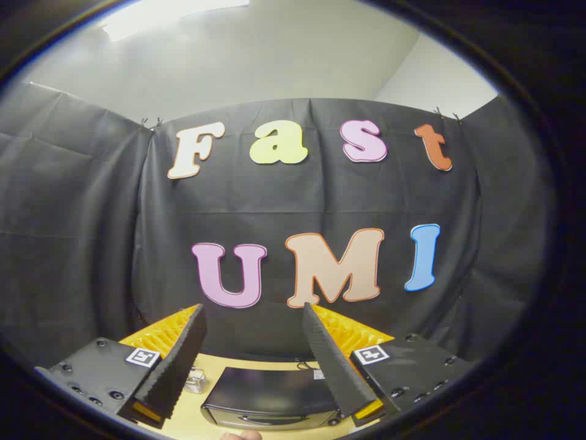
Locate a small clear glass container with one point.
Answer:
(196, 380)

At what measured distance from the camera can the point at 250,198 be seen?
2.355 ft

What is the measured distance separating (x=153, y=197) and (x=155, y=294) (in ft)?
1.669

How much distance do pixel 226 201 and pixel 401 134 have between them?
2.723 ft

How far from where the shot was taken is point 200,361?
0.563 meters

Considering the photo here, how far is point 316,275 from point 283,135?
2.075 feet

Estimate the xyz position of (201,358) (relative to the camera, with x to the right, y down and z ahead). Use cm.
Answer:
(-35.7, 68.4, 58.9)

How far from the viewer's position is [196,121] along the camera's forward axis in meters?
0.792

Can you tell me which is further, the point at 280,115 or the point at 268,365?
the point at 280,115

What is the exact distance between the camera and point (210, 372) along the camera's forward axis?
0.496 metres

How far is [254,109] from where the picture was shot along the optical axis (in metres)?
0.782

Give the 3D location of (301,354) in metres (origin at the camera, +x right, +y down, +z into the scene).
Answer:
(0.066, 0.620, 0.643)

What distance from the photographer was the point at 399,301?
2.173ft

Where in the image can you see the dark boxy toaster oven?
(269, 396)

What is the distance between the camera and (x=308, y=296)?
67.0 centimetres

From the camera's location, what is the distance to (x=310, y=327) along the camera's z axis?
12.1cm

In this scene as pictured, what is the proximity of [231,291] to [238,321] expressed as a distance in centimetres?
14.5
